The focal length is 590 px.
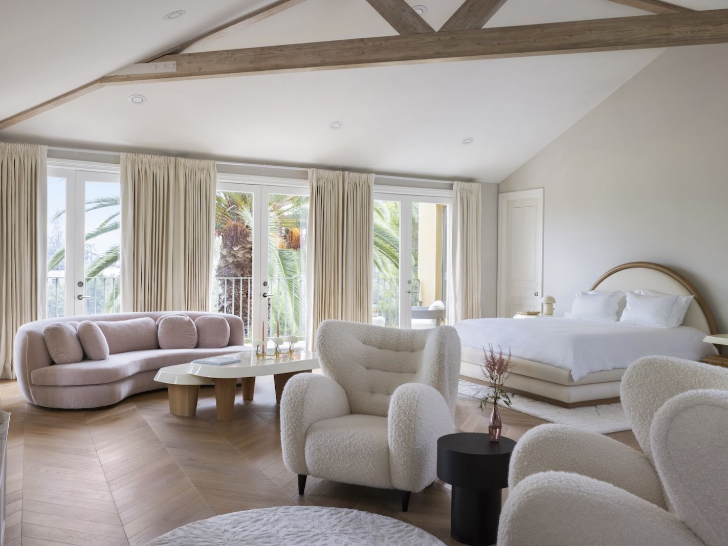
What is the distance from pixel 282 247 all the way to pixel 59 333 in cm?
298

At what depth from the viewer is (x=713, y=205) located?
18.7 feet

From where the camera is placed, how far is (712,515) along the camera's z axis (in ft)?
3.72

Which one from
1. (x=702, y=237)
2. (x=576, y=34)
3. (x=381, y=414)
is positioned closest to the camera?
(x=381, y=414)

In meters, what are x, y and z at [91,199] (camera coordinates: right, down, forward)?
(-2.80, -0.76, 6.16)

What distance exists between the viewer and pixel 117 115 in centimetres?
568

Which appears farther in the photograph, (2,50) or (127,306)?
(127,306)

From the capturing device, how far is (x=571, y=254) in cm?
726

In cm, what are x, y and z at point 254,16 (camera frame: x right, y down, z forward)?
(-85, -201, 466)

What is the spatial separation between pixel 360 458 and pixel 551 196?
225 inches

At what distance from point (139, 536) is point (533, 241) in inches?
252

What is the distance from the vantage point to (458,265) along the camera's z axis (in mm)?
8021

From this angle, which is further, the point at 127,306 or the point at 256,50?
the point at 127,306

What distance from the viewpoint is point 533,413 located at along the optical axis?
4.53 meters

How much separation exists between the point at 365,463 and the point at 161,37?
11.1 feet

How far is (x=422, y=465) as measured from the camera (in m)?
2.63

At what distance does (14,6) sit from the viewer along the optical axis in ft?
9.81

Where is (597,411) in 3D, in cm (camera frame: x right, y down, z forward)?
(184, 109, 464)

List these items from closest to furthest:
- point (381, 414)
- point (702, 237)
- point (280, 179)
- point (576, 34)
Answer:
point (381, 414) < point (576, 34) < point (702, 237) < point (280, 179)

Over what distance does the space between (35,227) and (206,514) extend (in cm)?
425

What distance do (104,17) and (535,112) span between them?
4.82 meters

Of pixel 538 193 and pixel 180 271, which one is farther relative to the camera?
pixel 538 193

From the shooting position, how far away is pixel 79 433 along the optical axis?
3.97 metres
